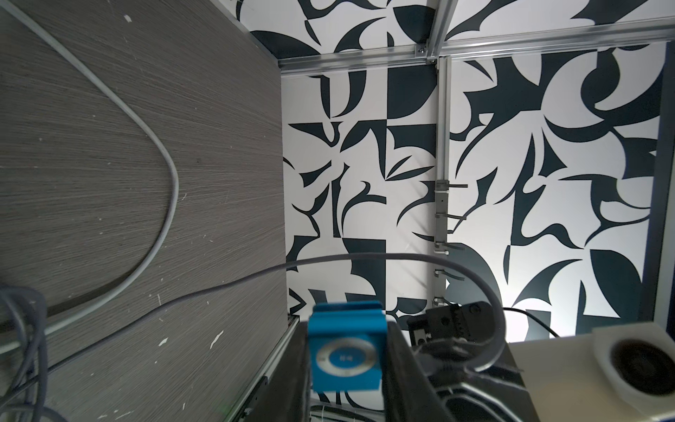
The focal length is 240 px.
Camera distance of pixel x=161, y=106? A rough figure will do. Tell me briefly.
32 centimeters or so.
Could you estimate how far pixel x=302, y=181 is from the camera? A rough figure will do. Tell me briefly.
The depth is 75 centimeters.
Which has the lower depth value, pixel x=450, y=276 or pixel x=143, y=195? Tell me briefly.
Pixel x=143, y=195, it seems.
